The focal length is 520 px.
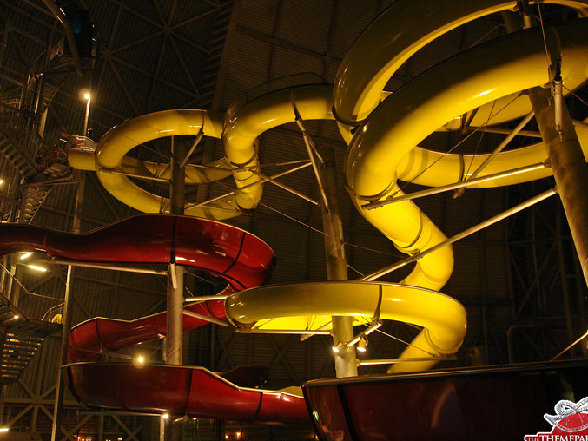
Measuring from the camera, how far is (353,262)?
2271 centimetres

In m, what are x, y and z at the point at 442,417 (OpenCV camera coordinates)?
(0.85, 1.13, 3.08)

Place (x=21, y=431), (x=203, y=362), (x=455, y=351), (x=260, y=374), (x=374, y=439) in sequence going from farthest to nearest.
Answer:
(x=203, y=362) > (x=21, y=431) > (x=260, y=374) > (x=455, y=351) > (x=374, y=439)

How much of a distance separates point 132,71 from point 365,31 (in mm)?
16008

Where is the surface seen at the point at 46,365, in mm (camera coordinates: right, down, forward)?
(-8850, 5203, 18163)

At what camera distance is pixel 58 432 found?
1142 cm

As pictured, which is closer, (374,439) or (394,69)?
(374,439)

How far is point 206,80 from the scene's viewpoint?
2046 cm

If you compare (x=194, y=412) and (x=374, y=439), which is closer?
(x=374, y=439)

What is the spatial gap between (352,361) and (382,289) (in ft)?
5.02

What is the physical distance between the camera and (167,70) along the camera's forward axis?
20850 millimetres

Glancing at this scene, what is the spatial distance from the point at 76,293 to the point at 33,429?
15.6ft

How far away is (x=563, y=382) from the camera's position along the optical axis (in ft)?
9.43

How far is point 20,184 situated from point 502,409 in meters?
14.6

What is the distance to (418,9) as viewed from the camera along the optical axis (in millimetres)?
5971

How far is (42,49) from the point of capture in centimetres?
1864

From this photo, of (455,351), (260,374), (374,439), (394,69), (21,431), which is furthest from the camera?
(21,431)

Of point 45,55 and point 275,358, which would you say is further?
point 275,358

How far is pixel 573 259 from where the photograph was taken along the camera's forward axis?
21.6m

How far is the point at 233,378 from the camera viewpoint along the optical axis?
13.9 metres

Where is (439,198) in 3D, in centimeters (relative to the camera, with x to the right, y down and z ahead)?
(613, -95, 2247)

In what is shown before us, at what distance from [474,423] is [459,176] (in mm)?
7084

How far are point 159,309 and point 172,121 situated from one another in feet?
39.6
